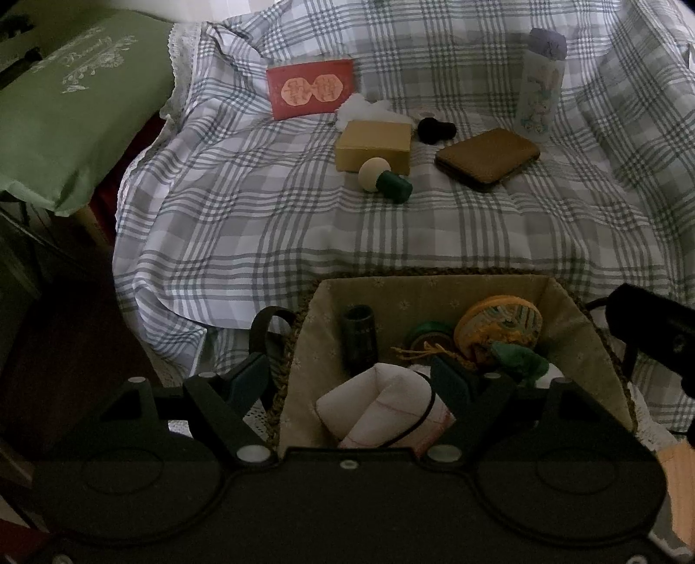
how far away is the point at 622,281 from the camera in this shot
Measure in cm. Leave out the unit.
24.4

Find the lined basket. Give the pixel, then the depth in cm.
435,286, 27.3 centimeters

